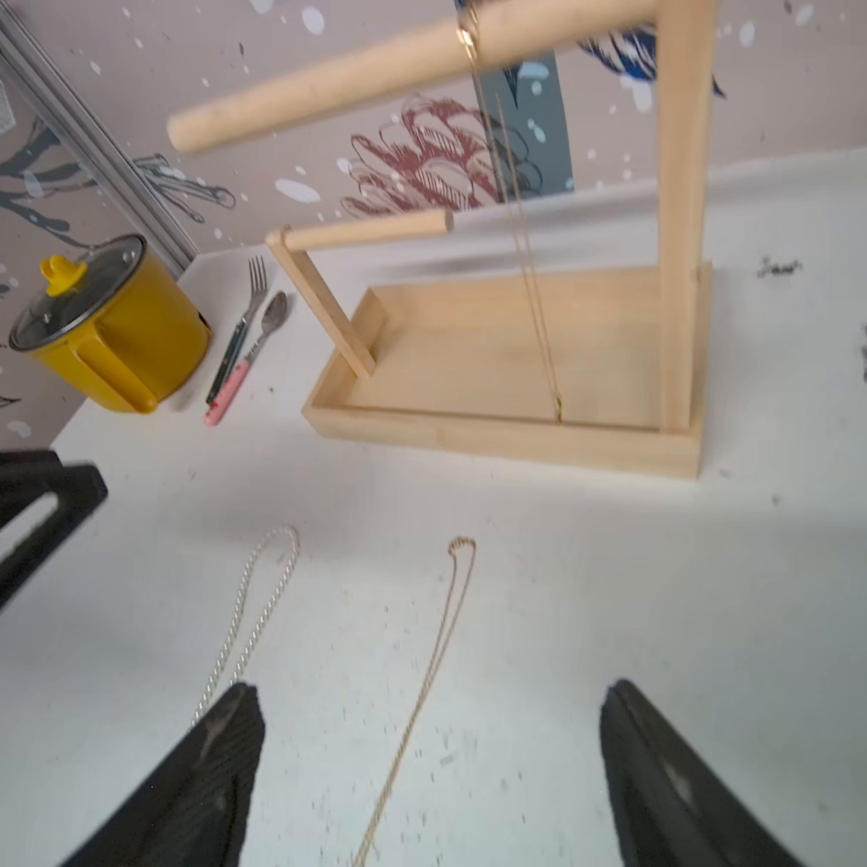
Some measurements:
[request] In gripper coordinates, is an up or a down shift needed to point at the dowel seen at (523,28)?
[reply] up
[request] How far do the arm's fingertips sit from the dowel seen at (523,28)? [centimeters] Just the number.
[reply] 18.7
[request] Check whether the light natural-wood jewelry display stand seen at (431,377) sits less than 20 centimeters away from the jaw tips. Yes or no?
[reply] no
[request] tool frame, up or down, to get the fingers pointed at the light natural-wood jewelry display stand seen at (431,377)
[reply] down
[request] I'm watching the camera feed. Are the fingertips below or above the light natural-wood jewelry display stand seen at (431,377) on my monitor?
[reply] below
